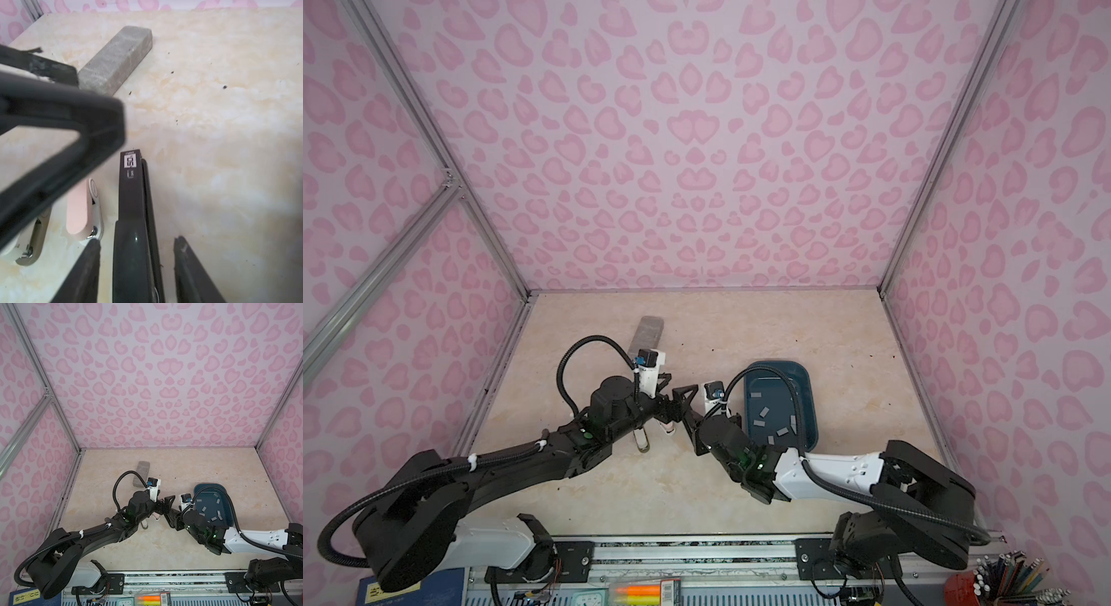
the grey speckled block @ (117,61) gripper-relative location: Left: 2.6 cm; up: 4.5 cm; forward: 28.8 cm
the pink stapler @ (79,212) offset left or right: Left: 5.2 cm
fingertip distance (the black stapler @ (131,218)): 7.2 cm
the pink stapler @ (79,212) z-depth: 19.2 cm
